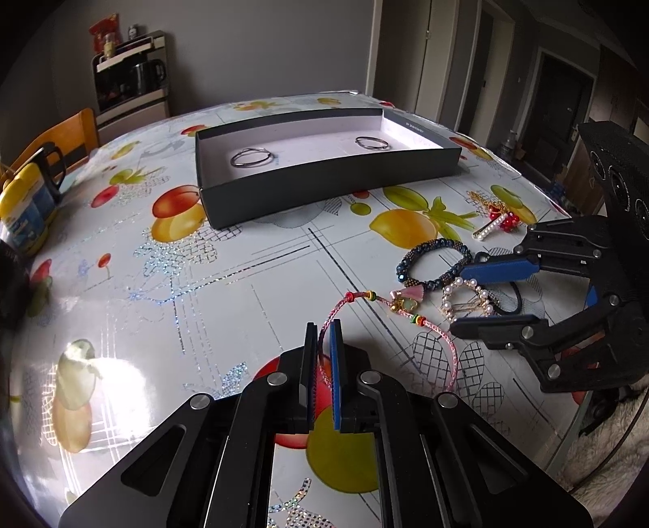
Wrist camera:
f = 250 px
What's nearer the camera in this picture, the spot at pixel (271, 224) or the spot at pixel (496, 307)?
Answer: spot at pixel (496, 307)
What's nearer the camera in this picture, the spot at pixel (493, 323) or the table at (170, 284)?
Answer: spot at pixel (493, 323)
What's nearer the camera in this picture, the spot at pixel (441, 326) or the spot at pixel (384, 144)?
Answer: spot at pixel (441, 326)
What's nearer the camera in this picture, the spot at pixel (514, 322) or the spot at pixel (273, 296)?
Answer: spot at pixel (514, 322)
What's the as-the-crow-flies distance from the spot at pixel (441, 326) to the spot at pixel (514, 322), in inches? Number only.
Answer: 1.9
